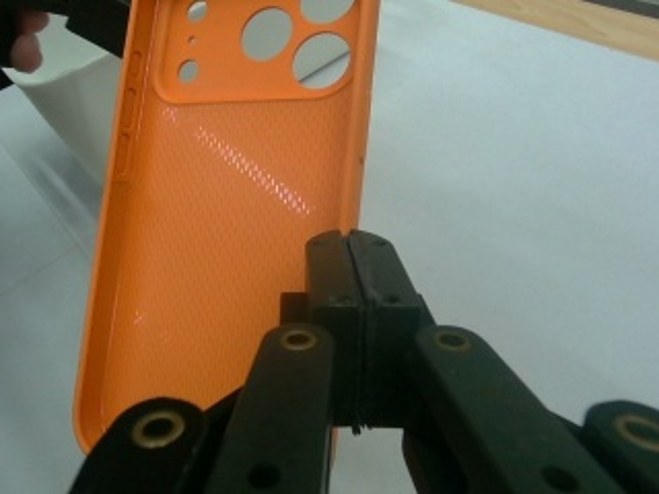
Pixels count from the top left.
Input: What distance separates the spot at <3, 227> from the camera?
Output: 30.4cm
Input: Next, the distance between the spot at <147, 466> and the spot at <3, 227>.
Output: 33.9cm
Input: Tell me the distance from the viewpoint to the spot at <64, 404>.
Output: 22.3cm
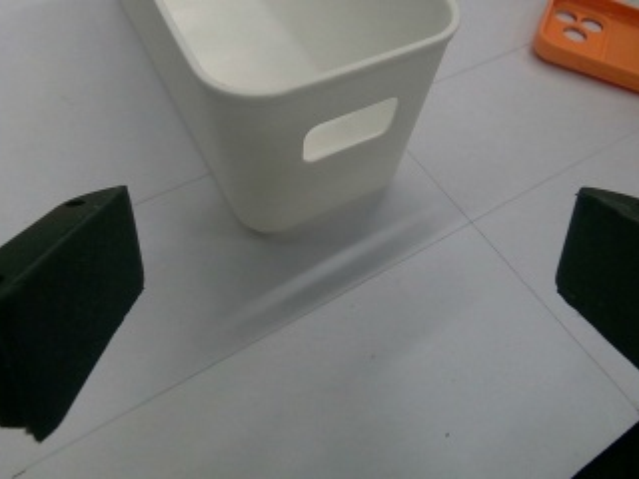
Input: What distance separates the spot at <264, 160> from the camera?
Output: 15.6cm
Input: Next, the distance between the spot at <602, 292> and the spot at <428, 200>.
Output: 14.8cm
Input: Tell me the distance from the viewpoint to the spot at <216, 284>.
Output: 19.7cm
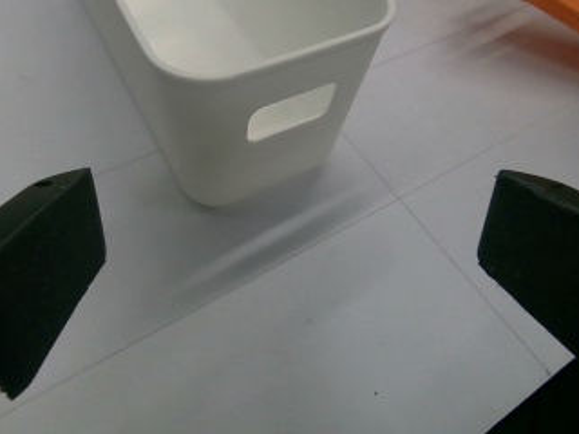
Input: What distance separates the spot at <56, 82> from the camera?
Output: 23.5cm
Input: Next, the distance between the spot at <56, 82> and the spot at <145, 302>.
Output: 15.8cm
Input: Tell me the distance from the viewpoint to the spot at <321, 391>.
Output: 16.8cm
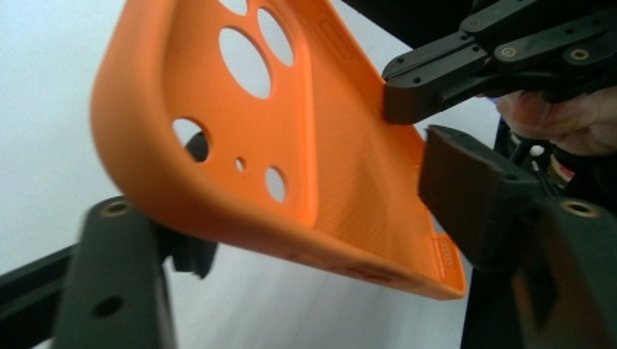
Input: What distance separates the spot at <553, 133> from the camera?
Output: 13.1cm
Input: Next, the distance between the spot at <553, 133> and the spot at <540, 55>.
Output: 4.0cm
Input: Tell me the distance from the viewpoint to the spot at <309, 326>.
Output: 19.8cm
